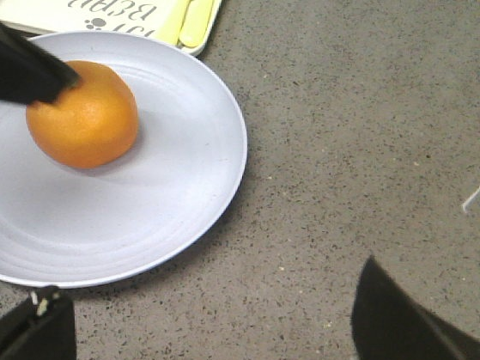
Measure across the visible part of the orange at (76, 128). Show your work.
Real span ≈ 7.2 cm
Edges: (51, 157), (122, 79)
Span in pixels = √((122 - 51)² + (157 - 79)²) = 105 px
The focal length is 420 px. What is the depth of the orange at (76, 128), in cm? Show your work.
Distance from the camera = focal length · real span / span in pixels = 420 · 7.2 / 105 = 28.8 cm
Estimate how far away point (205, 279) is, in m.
0.269
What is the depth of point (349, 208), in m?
0.307
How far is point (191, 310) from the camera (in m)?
0.257
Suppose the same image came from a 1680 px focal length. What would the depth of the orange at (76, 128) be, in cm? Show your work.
Distance from the camera = focal length · real span / span in pixels = 1680 · 7.2 / 105 = 115.2 cm
